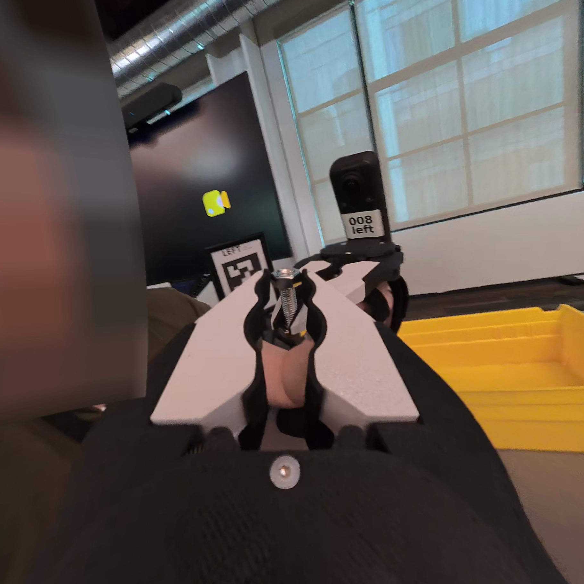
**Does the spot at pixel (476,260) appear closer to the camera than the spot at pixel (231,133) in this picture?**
No.

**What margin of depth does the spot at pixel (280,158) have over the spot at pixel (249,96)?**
In this image, the spot at pixel (280,158) is behind the spot at pixel (249,96) by roughly 1.33m.

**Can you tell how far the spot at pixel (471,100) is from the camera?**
In this image, the depth of the spot at pixel (471,100) is roughly 2.26m.

